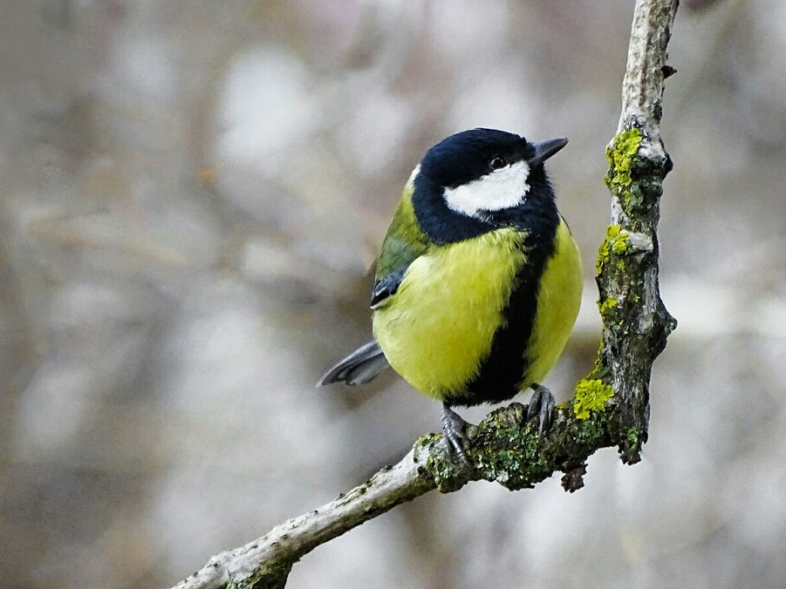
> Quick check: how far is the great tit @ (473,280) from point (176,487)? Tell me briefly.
187 millimetres or so.
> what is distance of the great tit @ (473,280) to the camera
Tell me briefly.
Approximately 349 millimetres.
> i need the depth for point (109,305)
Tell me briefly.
About 493 millimetres.
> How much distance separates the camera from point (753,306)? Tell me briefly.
Depth: 453 millimetres.
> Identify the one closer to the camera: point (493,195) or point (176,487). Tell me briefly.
I'd say point (493,195).
